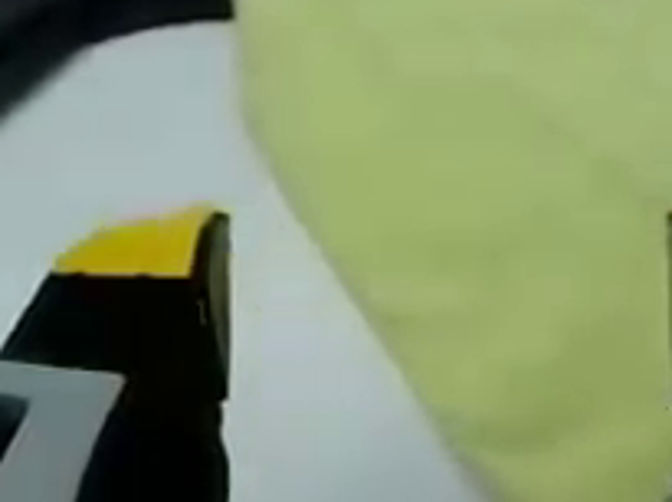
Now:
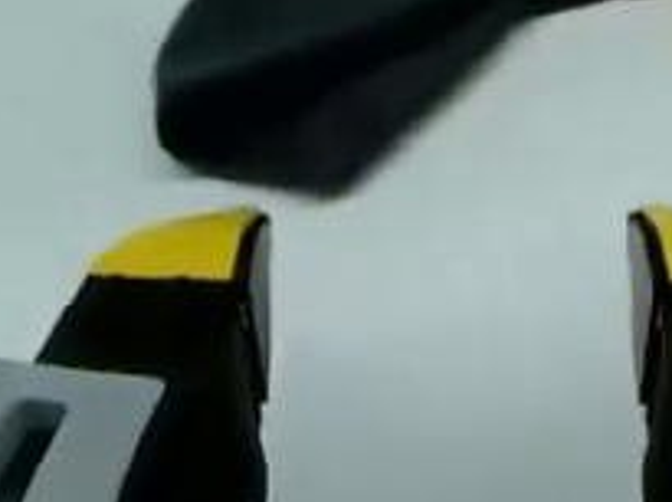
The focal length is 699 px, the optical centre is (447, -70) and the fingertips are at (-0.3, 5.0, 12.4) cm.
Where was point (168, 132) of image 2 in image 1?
out of view
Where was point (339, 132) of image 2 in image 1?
out of view
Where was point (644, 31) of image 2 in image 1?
[184, 55]
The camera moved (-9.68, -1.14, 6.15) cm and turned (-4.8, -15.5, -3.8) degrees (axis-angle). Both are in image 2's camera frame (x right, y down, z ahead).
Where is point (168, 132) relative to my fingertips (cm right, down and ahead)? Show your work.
In image 1: out of view, so can't triangulate
Depth by eye ≈ 16.6 cm
Right of the camera ≈ -7.2 cm
Down from the camera ≈ 5.3 cm
Offset = (right, down, depth) − fingertips = (-7.2, 5.3, 16.6) − (-0.3, 5.0, 12.4) = (-6.9, 0.3, 4.2) cm
Would the fingertips close on that exact spot? no
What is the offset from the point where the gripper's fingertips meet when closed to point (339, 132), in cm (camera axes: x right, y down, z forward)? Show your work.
In image 1: out of view, so can't triangulate
Depth by eye ≈ 18.1 cm
Right of the camera ≈ -2.9 cm
Down from the camera ≈ 5.4 cm
Offset = (right, down, depth) − fingertips = (-2.9, 5.4, 18.1) − (-0.3, 5.0, 12.4) = (-2.6, 0.4, 5.7) cm
Would the fingertips close on that exact spot? no
